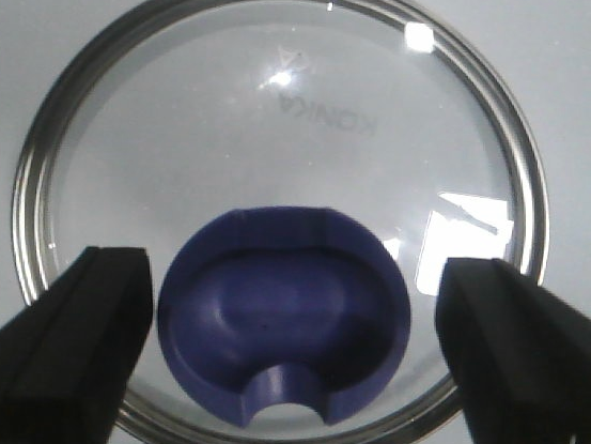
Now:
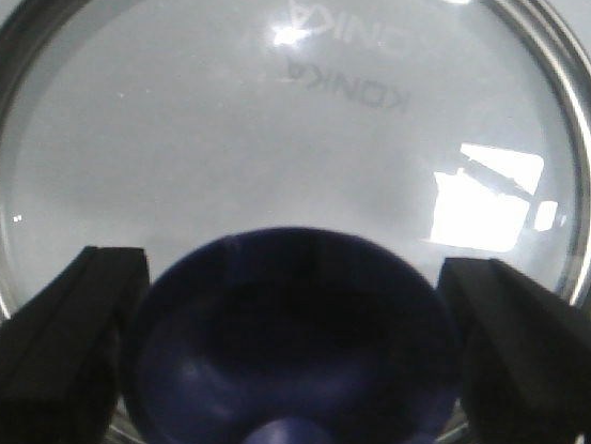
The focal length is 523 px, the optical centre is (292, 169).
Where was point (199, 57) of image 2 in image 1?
[210, 93]
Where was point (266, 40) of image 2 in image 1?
[261, 77]
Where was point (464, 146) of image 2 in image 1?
[423, 162]
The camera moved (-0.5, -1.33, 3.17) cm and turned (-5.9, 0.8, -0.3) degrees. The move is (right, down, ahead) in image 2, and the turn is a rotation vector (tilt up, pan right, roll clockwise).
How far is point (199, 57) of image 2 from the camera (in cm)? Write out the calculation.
Same point in image 1: (210, 93)
Lens distortion: small
With the camera's turn undone = (210, 93) rotated by (5.9, -0.8, 0.3) degrees = (201, 36)
Shift in y = 36 − 57 = -21 px
Pixels from centre = 36 − 169 = -133 px
Depth = (focal length × move down − pixels from centre × move ahead) / shift = (523 × (-1.33) − (-133) × 3.17) / (-21) = (-695.59 − (-421.61)) / (-21) = -273.98 / (-21) = 13.0 cm
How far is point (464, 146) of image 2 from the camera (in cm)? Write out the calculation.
Same point in image 1: (423, 162)
Lens distortion: small
With the camera's turn undone = (423, 162) rotated by (5.9, -0.8, 0.3) degrees = (416, 109)
Shift in x = 416 − 464 = -48 px
Pixels from centre = 416 − 292 = 124 px
Depth = (focal length × move right − pixels from centre × move ahead) / shift = (523 × (-0.5) − 124 × 3.17) / (-48) = (-261.5 − 393.08) / (-48) = -654.58 / (-48) = 13.6 cm
